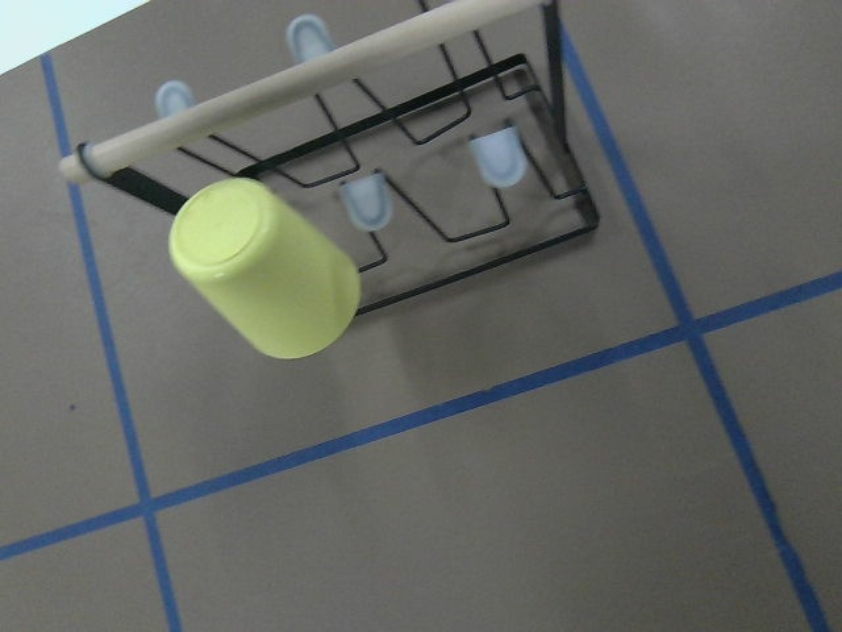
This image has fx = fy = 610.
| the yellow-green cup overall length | 4 in |
